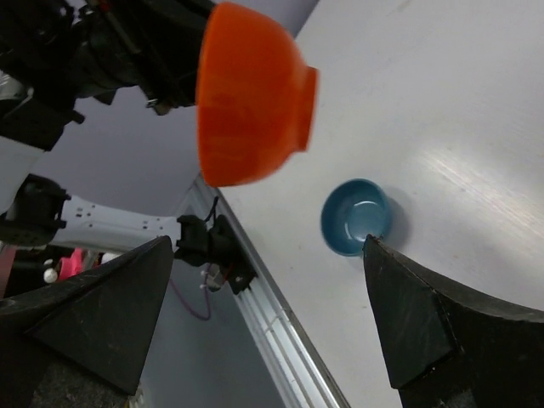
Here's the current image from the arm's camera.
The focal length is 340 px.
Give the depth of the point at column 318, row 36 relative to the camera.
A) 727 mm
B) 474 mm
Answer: A
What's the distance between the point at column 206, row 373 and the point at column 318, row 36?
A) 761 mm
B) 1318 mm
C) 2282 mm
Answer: A
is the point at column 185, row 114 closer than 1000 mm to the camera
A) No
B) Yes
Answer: B
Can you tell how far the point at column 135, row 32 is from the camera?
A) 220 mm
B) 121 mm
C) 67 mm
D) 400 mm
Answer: A
